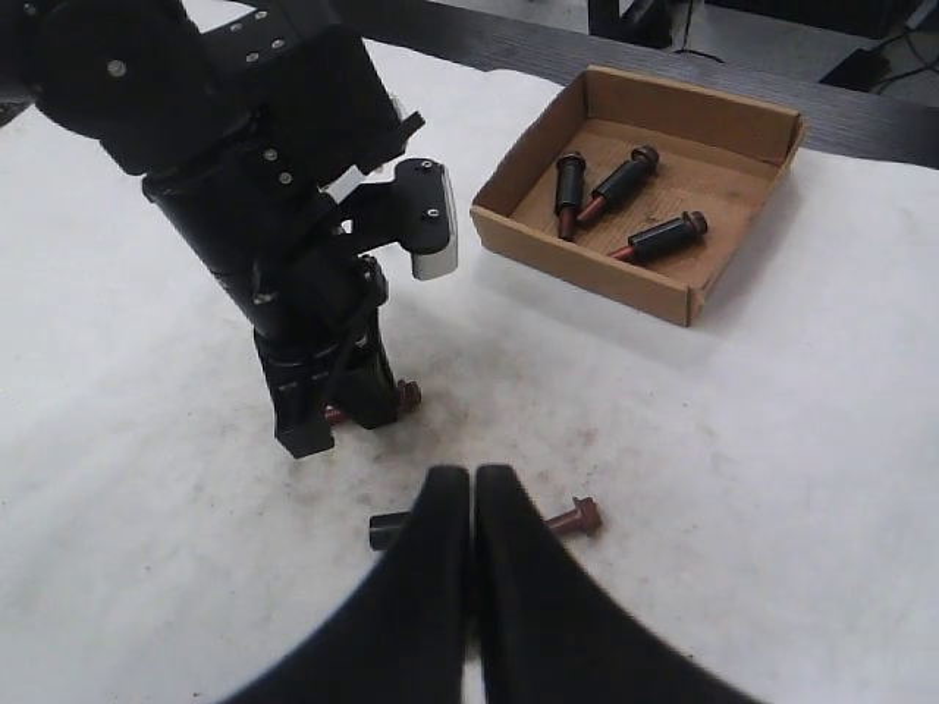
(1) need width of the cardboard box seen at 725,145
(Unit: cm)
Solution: 16.0
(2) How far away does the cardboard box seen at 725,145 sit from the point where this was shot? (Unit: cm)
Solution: 49.8
